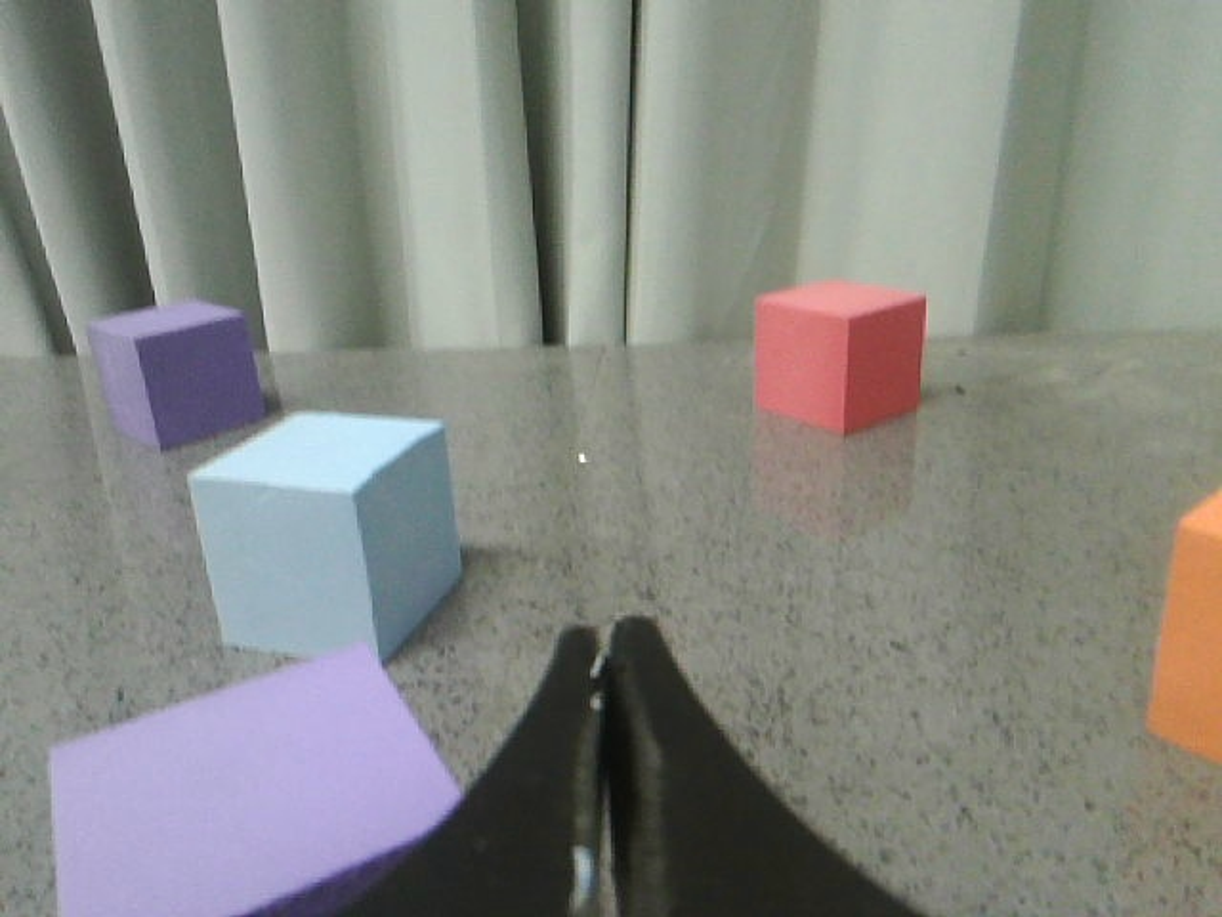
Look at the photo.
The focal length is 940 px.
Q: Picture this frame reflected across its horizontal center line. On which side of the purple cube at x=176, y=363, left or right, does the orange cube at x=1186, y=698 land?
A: Right
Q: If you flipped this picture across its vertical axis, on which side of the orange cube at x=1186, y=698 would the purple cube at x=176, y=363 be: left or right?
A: Right
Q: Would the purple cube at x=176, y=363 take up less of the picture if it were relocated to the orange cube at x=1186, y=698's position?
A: No
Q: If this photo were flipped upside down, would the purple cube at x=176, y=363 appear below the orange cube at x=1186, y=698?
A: Yes
